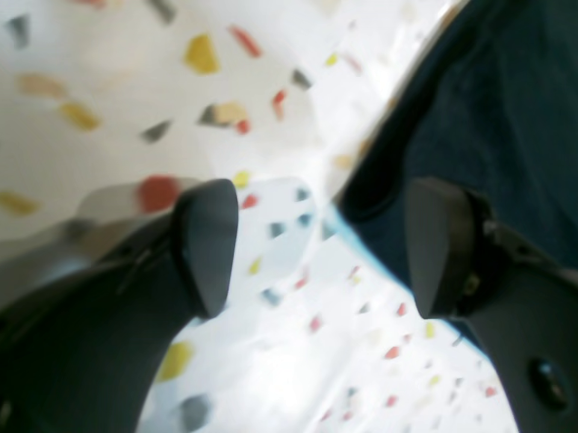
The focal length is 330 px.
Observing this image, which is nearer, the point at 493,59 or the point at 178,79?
the point at 178,79

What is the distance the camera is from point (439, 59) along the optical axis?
6.61 inches

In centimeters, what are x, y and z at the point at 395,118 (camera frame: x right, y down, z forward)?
(5.5, -5.1, 16.3)

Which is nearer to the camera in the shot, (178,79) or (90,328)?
(90,328)

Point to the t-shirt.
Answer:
[539, 151]

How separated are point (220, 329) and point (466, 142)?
0.154 meters

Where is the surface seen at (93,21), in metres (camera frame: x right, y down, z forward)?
(-0.060, -0.061, 0.110)

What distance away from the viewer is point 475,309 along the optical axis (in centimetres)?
7.8

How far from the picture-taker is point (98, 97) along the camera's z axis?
113 millimetres

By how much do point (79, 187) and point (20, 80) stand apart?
3.3 centimetres

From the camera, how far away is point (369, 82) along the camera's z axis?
156mm

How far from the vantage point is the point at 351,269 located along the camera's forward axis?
15.8cm

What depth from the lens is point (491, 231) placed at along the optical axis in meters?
0.071

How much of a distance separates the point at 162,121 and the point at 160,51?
2.4cm

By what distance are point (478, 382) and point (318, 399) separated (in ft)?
0.427

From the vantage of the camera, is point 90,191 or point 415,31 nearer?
point 90,191

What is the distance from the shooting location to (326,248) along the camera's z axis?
0.497 ft

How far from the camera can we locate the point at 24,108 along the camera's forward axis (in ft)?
0.345
